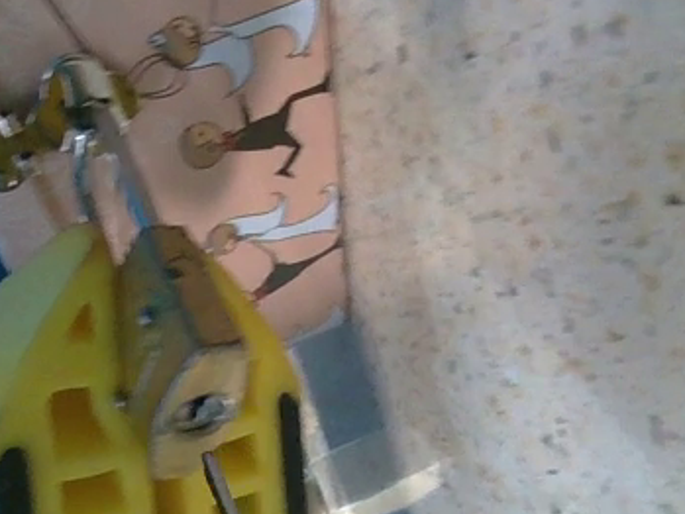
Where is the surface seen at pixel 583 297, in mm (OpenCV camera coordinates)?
(35, 6, 114)

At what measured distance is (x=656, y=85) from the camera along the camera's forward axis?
0.09 m

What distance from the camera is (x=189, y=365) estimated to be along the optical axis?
0.10 meters

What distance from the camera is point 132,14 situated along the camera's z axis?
0.15 meters

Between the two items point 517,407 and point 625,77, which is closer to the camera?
point 625,77

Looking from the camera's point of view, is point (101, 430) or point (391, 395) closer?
point (101, 430)

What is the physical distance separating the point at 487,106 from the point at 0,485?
92 millimetres

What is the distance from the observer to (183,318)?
0.10m

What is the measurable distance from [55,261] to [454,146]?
70mm

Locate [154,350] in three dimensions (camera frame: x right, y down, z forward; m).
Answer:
(-0.027, 0.013, 0.108)

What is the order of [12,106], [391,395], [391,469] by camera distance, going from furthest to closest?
[391,469] → [391,395] → [12,106]

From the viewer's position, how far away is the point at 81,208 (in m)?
0.15

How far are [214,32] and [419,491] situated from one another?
15.7 centimetres

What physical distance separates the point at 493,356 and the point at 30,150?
0.10m

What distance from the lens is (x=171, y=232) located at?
118 millimetres

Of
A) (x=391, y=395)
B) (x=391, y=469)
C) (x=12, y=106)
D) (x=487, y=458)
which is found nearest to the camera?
(x=12, y=106)

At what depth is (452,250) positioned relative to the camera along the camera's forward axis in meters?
0.15

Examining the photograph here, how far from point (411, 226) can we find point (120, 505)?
0.09 m

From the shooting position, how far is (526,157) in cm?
11.6

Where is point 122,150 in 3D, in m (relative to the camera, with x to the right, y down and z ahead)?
(-0.040, -0.019, 0.140)

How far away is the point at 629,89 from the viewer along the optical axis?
0.09 metres

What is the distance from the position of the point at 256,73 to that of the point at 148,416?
8.9 centimetres

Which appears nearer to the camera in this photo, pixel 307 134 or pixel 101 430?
pixel 101 430
